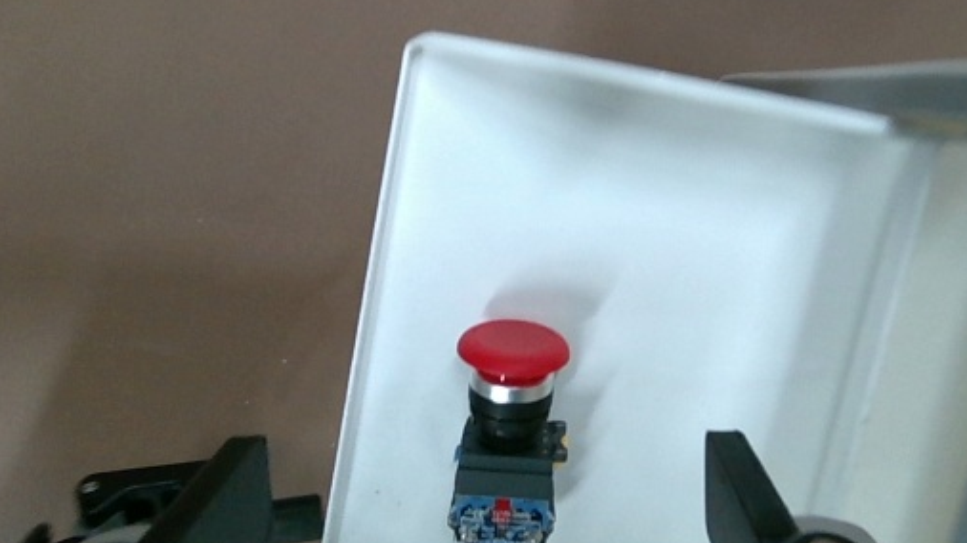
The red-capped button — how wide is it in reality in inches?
1.4 in

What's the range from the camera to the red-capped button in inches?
9.5 in

